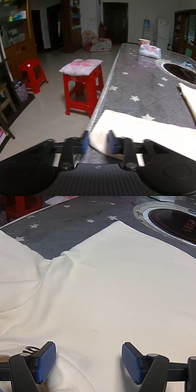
> Can you tell how far the round black hob near (187,228) is from the camera? [mm]
449 mm
> Can you tell how far the spot at pixel (31,272) is from the camera? [mm]
256 mm
> Can you tell how far the spot at pixel (110,345) is from the camera? [mm]
185 mm
> Can you tell how far the spot at pixel (98,315) is from the camera? [mm]
213 mm
